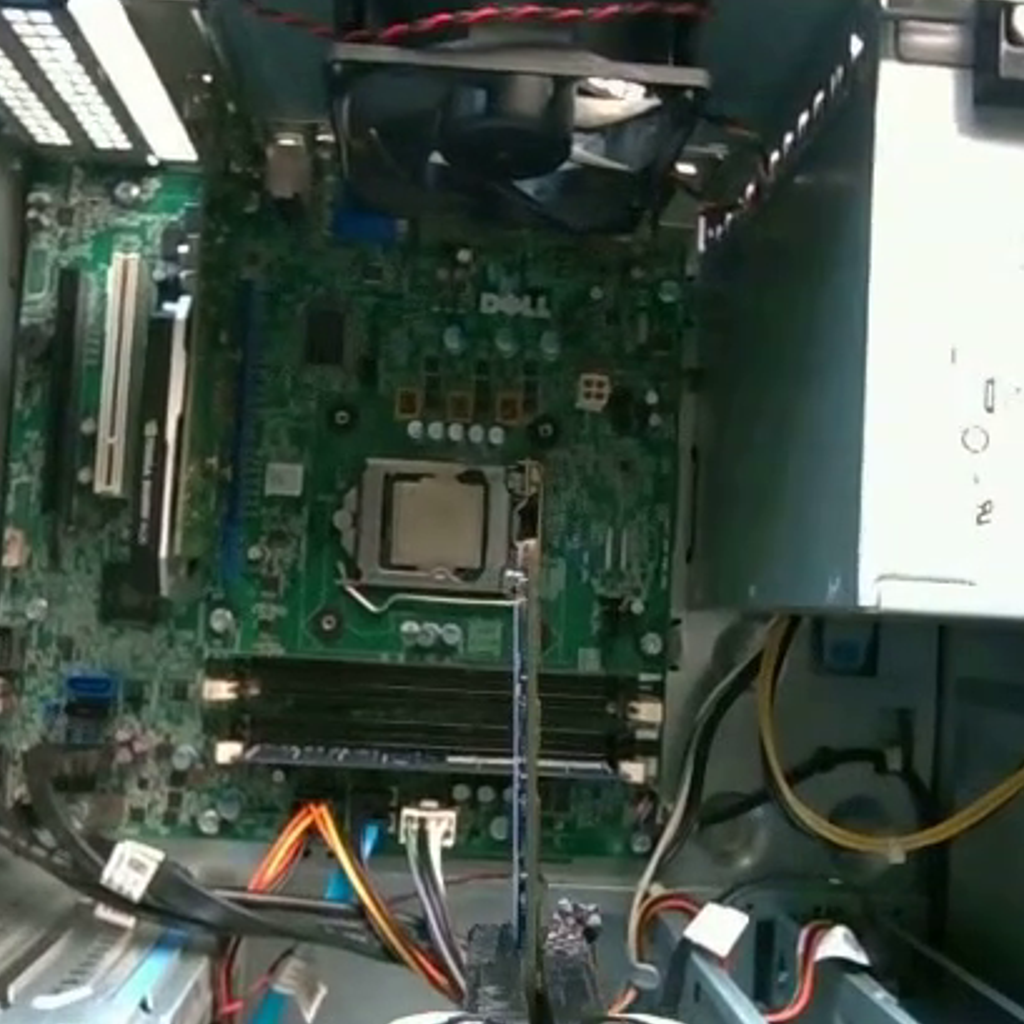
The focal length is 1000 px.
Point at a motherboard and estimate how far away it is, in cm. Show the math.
Position in the image: (299, 411)
Endpoints: (9, 458), (674, 529)
Span in the image = sqrt((674 - 9)**2 + (529 - 458)**2) = 669 px
Real span ~ 24.3 cm
Distance from the camera = focal length * real span / span in the image = 1000 * 24.3 / 669 = 36.3 cm
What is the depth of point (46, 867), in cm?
29.8
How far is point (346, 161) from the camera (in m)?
0.284
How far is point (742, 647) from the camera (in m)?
0.377
